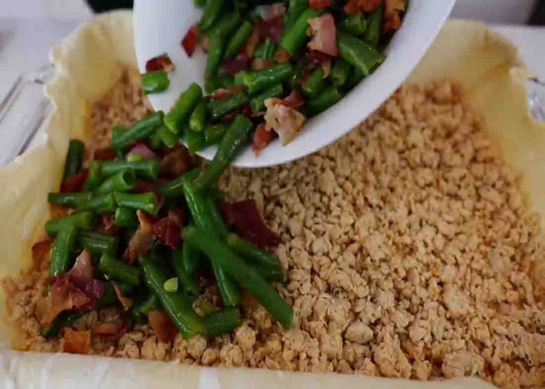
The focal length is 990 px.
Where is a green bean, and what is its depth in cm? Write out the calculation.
Location: (241, 273)
Opposite edges: (188, 226), (292, 319)
Size in pixels = √((292 − 188)² + (319 − 226)²) = 140 px
True size ≈ 4.8 cm
Depth = focal length × true size ÷ size in pixels = 990 × 4.8 ÷ 140 = 33.9 cm
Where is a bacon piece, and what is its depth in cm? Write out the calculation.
Location: (248, 222)
Opposite edges: (223, 201), (275, 245)
Size in pixels = √((275 − 223)² + (245 − 201)²) = 68 px
True size ≈ 2.5 cm
Depth = focal length × true size ÷ size in pixels = 990 × 2.5 ÷ 68 = 36.4 cm
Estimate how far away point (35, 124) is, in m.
0.406
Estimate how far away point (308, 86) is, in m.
0.359
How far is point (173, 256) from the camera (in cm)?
35.6
